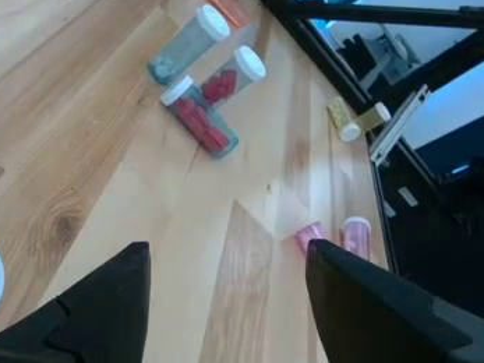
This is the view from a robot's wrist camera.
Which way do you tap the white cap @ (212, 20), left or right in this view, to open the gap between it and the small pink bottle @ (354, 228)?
Left
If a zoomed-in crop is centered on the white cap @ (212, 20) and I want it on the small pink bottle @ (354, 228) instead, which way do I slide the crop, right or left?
Right
